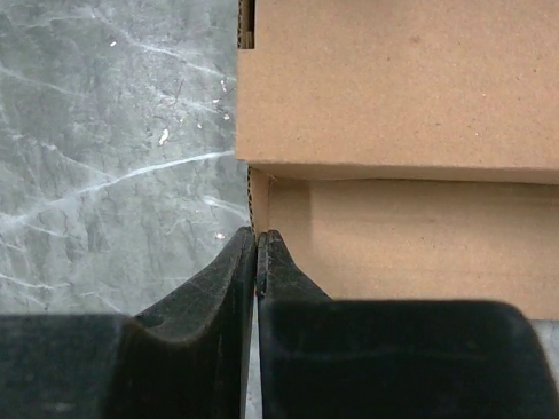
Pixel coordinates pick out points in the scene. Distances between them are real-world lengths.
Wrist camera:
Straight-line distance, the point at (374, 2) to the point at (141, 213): 12.0 centimeters.
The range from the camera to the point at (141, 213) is 18.4 centimeters.
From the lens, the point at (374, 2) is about 11.5 centimeters away.
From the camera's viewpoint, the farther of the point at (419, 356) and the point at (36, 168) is the point at (36, 168).
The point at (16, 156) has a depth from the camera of 18.9 centimeters.
